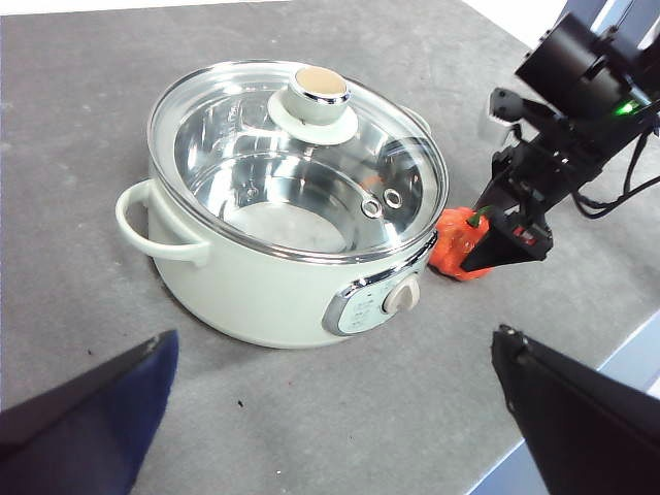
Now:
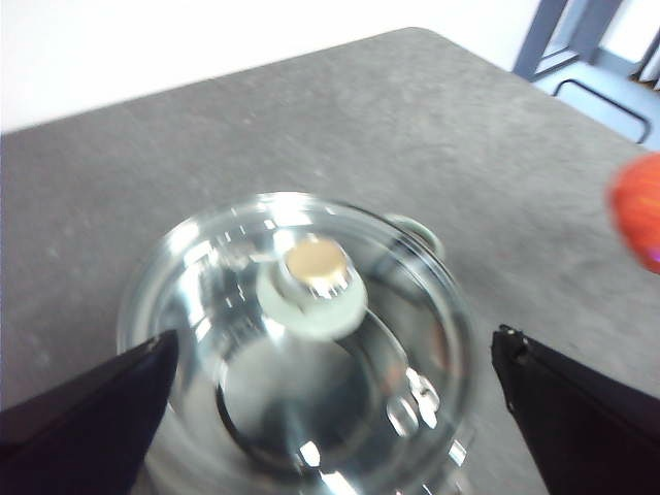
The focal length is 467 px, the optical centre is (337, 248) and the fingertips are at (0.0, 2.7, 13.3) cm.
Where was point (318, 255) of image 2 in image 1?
[322, 79]
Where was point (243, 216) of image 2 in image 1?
[264, 71]
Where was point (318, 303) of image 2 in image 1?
[317, 116]
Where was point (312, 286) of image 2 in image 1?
[314, 94]
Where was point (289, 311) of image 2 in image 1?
[292, 121]
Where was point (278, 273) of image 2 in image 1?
[288, 92]
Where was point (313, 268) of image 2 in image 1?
[317, 88]
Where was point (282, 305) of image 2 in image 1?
[287, 117]
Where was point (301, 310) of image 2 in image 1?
[302, 122]
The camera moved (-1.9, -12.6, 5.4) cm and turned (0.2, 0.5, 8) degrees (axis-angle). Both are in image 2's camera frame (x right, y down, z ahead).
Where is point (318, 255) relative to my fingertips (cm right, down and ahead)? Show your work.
Same point in image 1: (322, 79)
Lens distortion: small
Without the rotation = (322, 79) rotated by (-0.2, -0.5, -8) degrees = (295, 85)
Parallax in y = 85 - 255 = -170 px
Pixels from centre = 85 - 248 = -163 px
Depth = (focal length × move down - pixels from centre × move ahead) / parallax = (467 × (-12.6) - (-163) × 5.4) / (-170) = (-5884.2 - (-880.2)) / (-170) = -5004 / (-170) = 29.4 cm
Right of the camera = (x - centre x) × depth / focal length = (318 - 337) × 29.4 / 467 = -1.2 cm
Down from the camera = (y - centre y) × depth / focal length = (255 - 248) × 29.4 / 467 = 0.4 cm
Offset = (right, down, depth) - fingertips = (-1.2, 0.4, 29.4) - (0.0, 2.7, 13.3) = (-1.2, -2.3, 16.1) cm
Would the fingertips close on that exact spot? no
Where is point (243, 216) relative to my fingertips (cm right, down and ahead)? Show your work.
Same point in image 1: (264, 71)
Lens distortion: small
Without the rotation = (264, 71) rotated by (-0.2, -0.5, -8) degrees = (236, 85)
Parallax in y = 85 - 216 = -131 px
Pixels from centre = 85 - 248 = -163 px
Depth = (focal length × move down - pixels from centre × move ahead) / parallax = (467 × (-12.6) - (-163) × 5.4) / (-131) = (-5884.2 - (-880.2)) / (-131) = -5004 / (-131) = 38.2 cm
Right of the camera = (x - centre x) × depth / focal length = (243 - 337) × 38.2 / 467 = -7.7 cm
Down from the camera = (y - centre y) × depth / focal length = (216 - 248) × 38.2 / 467 = -2.6 cm
Offset = (right, down, depth) - fingertips = (-7.7, -2.6, 38.2) - (0.0, 2.7, 13.3) = (-7.7, -5.3, 24.9) cm
Would the fingertips close on that exact spot? no
